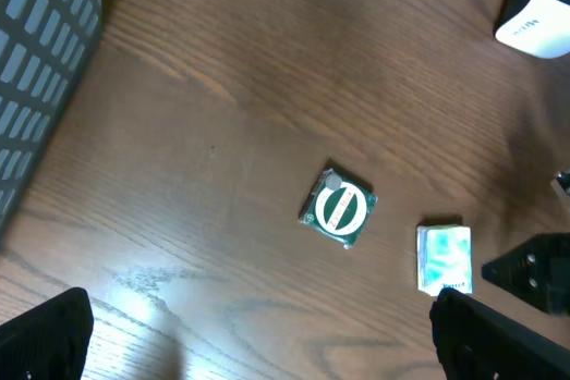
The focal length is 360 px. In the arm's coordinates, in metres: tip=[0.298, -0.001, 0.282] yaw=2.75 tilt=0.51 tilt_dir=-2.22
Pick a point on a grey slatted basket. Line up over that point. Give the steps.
Grey slatted basket: pixel (2, 41)
Spot straight below the gripper: (219, 225)
Error right in the picture ≈ -0.137 m
Error up in the picture ≈ 0.122 m
Picture right, in the arm's axes = (cos(yaw), sin(yaw)) = (cos(2.75), sin(2.75)) = (-0.924, 0.382)
Picture up, in the arm's axes = (-sin(yaw), cos(yaw)) = (-0.382, -0.924)
Move = error right · picture right + error up · picture up = -0.137 · (-0.924, 0.382) + 0.122 · (-0.382, -0.924) = (0.080, -0.165) m
Goal = tip + move = (0.298, -0.001) + (0.080, -0.165) = (0.378, -0.166) m
Distance to move = √(0.080² + (-0.165)²) = 0.183 m
Lined up to begin with (within 0.02 m)? 0.183 ≥ 0.02, so no
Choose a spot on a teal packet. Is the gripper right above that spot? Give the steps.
Teal packet: pixel (444, 242)
Spot straight below the gripper: (219, 225)
Error right in the picture ≈ 0.250 m
Error up in the picture ≈ -0.018 m
Picture right, in the arm's axes = (cos(yaw), sin(yaw)) = (cos(2.75), sin(2.75)) = (-0.924, 0.382)
Picture up, in the arm's axes = (-sin(yaw), cos(yaw)) = (-0.382, -0.924)
Move = error right · picture right + error up · picture up = 0.250 · (-0.924, 0.382) + (-0.018) · (-0.382, -0.924) = (-0.224, 0.112) m
Goal = tip + move = (0.298, -0.001) + (-0.224, 0.112) = (0.074, 0.111) m
Distance to move = √((-0.224)² + 0.112²) = 0.250 m
Lined up (within 0.02 m)? 0.250 ≥ 0.02, so no
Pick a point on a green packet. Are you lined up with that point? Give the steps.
Green packet: pixel (339, 205)
Spot straight below the gripper: (219, 225)
Error right in the picture ≈ 0.126 m
Error up in the picture ≈ 0.023 m
Picture right, in the arm's axes = (cos(yaw), sin(yaw)) = (cos(2.75), sin(2.75)) = (-0.924, 0.382)
Picture up, in the arm's axes = (-sin(yaw), cos(yaw)) = (-0.382, -0.924)
Move = error right · picture right + error up · picture up = 0.126 · (-0.924, 0.382) + 0.023 · (-0.382, -0.924) = (-0.125, 0.027) m
Goal = tip + move = (0.298, -0.001) + (-0.125, 0.027) = (0.173, 0.026) m
Distance to move = √((-0.125)² + 0.027²) = 0.128 m
Lined up (within 0.02 m)? 0.128 ≥ 0.02, so no
